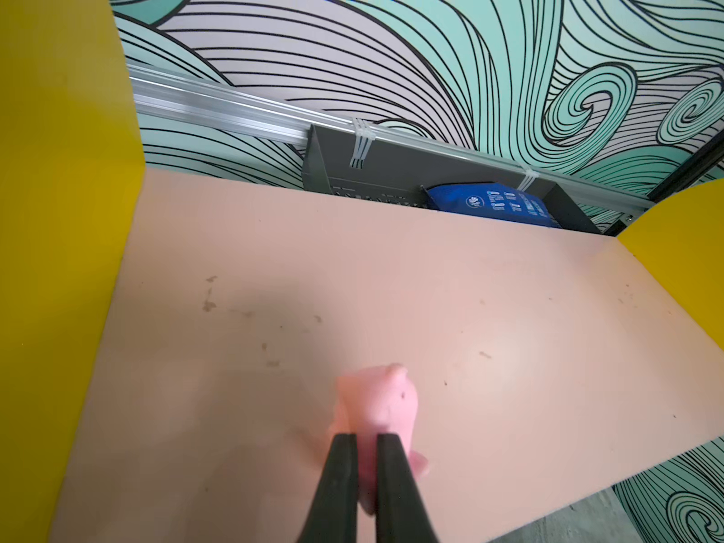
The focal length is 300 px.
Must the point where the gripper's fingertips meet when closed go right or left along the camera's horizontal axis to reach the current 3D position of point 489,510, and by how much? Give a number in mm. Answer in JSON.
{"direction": "right", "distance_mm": 54}

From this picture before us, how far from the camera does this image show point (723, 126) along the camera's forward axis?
51.6 centimetres

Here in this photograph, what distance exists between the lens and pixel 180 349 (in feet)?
0.41

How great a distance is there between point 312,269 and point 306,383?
63mm

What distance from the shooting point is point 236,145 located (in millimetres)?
356

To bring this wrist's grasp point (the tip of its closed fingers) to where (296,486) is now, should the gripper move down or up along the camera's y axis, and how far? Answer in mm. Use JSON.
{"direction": "down", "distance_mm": 23}

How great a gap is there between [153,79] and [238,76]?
3.08 inches

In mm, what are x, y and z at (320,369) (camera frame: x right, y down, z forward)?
(-19, 43, 140)

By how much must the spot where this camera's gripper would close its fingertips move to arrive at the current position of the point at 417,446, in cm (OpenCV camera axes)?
(2.4, 2.2, 4.1)

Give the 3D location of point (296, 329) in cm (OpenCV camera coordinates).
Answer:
(-3.2, 2.7, 14.9)

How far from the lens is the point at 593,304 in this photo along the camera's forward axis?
10.30 inches

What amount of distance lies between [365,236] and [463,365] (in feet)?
0.32

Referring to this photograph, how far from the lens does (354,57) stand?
0.32 meters

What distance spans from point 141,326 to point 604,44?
1.749ft

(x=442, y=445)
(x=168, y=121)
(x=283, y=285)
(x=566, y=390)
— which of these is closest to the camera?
(x=442, y=445)

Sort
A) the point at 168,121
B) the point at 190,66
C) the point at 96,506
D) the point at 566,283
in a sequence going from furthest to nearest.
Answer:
the point at 168,121
the point at 190,66
the point at 566,283
the point at 96,506

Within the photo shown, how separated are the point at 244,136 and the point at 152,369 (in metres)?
0.30

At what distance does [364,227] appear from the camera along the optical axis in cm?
21.6

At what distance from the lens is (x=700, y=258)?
306 mm

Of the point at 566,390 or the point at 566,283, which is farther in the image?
the point at 566,283

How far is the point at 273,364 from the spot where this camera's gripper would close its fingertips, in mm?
58

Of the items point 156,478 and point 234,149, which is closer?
point 156,478

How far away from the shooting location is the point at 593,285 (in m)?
0.28

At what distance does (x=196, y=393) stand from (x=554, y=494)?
17.0 cm

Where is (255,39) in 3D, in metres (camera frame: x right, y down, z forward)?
(-0.102, -0.207, 0.295)

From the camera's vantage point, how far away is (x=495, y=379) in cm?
17.4

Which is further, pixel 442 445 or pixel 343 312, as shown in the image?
pixel 343 312
